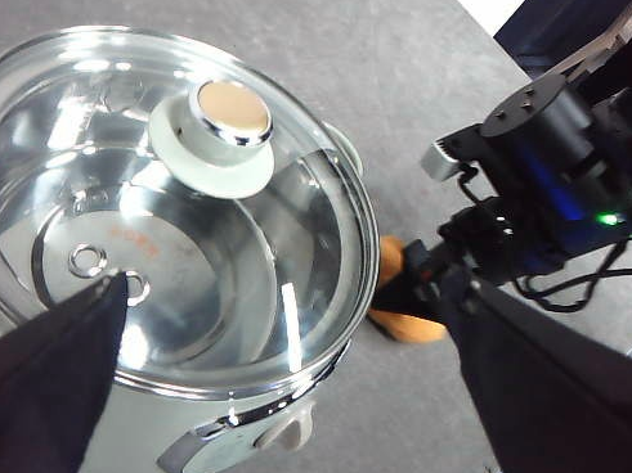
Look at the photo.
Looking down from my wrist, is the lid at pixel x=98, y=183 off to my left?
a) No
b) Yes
b)
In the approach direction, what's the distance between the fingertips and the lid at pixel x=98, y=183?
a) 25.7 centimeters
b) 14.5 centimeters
a)
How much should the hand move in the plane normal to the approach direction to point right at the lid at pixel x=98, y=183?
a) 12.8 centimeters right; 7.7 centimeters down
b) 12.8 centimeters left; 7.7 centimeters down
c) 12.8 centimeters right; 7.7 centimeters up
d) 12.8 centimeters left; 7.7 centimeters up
b)
